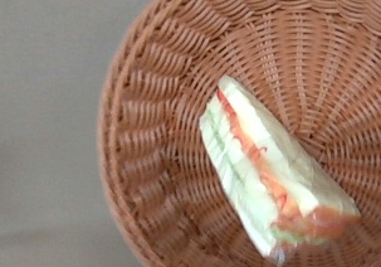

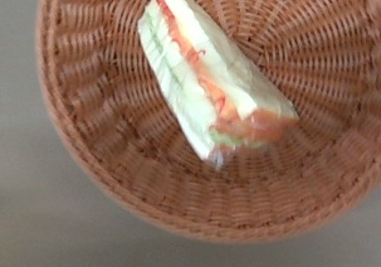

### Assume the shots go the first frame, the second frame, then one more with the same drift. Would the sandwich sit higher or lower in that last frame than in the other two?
Higher.

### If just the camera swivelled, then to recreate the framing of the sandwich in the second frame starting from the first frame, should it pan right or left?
Right.

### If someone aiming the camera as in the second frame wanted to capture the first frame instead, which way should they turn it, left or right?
Left.

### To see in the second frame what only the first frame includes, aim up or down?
Up.

